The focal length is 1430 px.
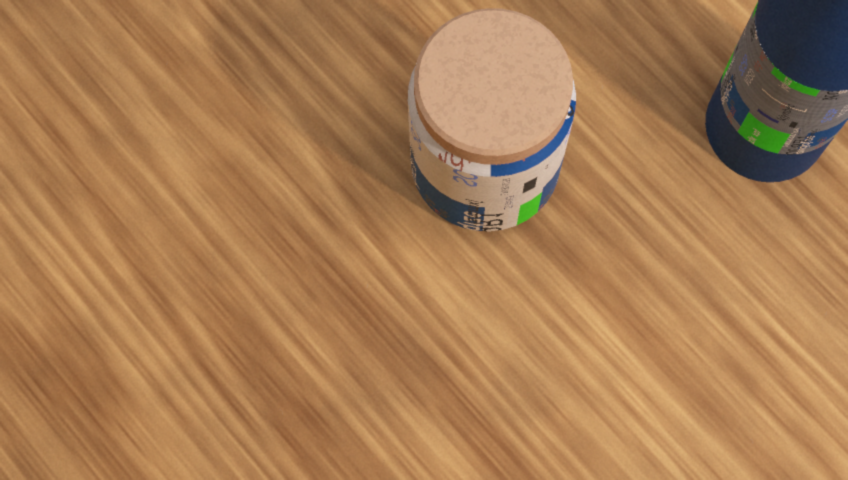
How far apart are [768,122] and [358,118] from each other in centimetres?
19.9

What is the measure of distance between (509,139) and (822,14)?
13.3 cm

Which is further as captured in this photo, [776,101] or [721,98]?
[721,98]

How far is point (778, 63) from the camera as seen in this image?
58.3 centimetres

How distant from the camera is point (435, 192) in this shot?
65.5cm

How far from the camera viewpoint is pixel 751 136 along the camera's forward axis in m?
0.65

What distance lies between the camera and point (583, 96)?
707mm

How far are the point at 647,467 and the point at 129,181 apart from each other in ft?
0.93

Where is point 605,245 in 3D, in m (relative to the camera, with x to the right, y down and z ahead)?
(0.087, 0.003, 0.685)

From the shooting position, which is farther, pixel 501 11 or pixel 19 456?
pixel 19 456

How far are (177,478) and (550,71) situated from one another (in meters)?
0.25

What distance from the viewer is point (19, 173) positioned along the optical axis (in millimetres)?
698

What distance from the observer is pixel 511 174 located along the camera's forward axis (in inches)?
23.84

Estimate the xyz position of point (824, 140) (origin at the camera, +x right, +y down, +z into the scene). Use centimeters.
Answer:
(18.2, -4.5, 64.7)

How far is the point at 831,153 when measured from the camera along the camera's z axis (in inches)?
27.47

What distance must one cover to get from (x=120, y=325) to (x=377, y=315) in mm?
122

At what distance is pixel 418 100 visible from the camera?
59.6 centimetres

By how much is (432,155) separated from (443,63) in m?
0.04

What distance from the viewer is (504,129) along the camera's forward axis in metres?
0.59

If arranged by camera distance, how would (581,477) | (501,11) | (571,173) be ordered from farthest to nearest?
(571,173)
(581,477)
(501,11)

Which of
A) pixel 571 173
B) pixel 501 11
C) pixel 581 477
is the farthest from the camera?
pixel 571 173

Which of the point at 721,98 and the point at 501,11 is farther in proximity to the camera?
the point at 721,98

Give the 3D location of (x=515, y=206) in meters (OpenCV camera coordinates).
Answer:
(0.042, -0.015, 0.652)
